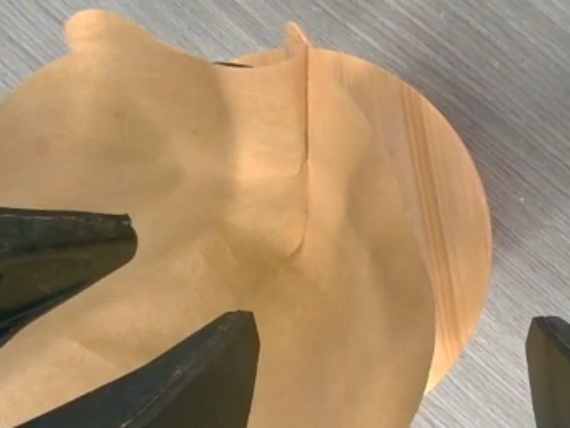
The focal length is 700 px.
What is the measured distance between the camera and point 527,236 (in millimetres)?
322

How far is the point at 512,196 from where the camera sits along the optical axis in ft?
1.062

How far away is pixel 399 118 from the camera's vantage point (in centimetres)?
20.2

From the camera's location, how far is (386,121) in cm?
20.3

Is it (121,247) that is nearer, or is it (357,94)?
(121,247)

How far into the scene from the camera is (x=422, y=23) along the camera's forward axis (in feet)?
1.100

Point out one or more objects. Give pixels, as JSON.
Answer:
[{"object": "filter", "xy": [212, 207]}]

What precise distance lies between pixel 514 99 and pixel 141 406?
27.0 centimetres

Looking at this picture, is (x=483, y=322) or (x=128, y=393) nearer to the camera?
(x=128, y=393)

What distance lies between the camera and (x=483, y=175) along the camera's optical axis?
0.328 m

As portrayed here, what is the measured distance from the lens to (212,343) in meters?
0.127

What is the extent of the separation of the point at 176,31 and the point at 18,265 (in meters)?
0.270

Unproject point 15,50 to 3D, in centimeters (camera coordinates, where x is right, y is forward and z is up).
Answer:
(-14.6, 41.9, 9.0)

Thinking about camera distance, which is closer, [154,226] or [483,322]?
[154,226]

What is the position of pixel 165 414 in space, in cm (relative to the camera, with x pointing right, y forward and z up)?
(-1.6, 9.7, -2.7)

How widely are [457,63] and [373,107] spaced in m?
0.144

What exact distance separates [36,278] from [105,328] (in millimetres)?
29

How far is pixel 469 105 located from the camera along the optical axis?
32.9 centimetres
